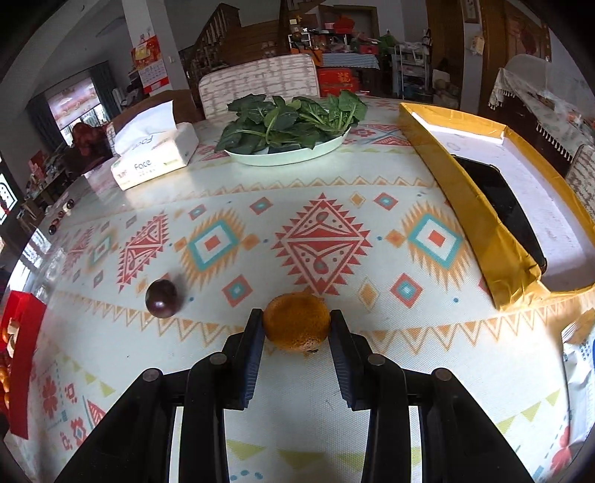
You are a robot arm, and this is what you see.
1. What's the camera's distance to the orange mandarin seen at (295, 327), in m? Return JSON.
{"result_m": 0.103}
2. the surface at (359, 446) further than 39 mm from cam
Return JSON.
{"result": true}
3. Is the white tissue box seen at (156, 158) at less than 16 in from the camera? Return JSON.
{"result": true}
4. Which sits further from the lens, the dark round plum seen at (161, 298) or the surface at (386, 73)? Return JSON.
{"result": "surface at (386, 73)"}
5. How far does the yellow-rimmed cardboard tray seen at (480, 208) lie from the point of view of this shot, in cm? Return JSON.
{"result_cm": 11.9}
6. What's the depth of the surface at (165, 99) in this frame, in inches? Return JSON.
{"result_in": 23.7}
